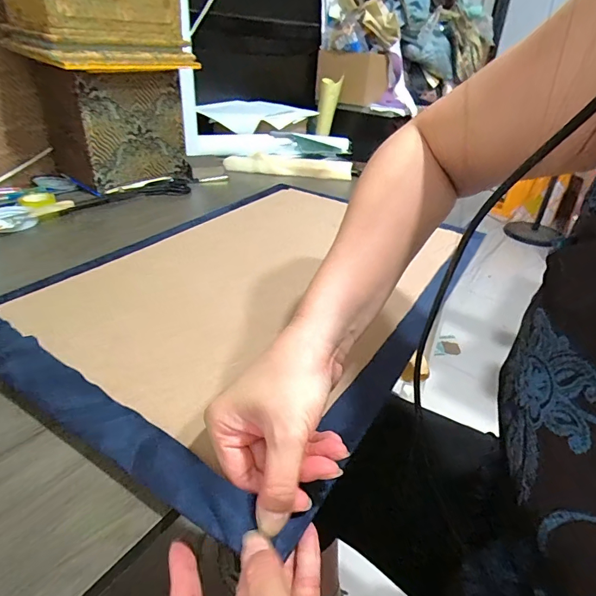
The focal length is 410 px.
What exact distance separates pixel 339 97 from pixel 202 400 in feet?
4.271

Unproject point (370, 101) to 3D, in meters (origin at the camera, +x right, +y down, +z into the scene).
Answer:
(0.255, -0.692, 1.456)

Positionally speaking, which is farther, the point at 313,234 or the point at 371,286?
the point at 313,234

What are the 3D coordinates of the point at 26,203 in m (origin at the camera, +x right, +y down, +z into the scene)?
(-0.436, -0.151, 0.665)

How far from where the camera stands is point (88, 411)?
0.318 metres

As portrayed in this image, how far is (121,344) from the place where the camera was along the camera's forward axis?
38.6cm

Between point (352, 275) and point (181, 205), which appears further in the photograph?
point (181, 205)

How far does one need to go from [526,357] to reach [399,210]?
0.509ft

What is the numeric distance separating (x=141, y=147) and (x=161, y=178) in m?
0.069

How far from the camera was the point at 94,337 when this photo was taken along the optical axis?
393 millimetres

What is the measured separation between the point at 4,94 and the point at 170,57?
29.1cm

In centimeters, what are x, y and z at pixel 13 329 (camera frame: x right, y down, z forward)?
(-27.1, 3.0, 39.5)

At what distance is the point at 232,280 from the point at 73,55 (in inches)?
18.01

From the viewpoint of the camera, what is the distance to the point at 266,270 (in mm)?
535

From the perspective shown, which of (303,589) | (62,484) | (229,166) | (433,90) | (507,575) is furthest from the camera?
(433,90)

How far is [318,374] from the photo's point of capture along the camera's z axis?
0.845ft

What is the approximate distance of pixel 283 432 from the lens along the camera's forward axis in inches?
9.40

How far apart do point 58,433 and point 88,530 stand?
0.279 feet

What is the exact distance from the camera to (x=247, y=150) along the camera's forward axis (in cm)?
106.9

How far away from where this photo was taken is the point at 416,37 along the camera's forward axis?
1.464 metres

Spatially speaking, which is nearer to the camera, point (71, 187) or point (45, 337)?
point (45, 337)

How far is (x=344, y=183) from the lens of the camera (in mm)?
924

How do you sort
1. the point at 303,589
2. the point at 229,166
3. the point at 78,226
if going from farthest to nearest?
the point at 229,166 → the point at 78,226 → the point at 303,589
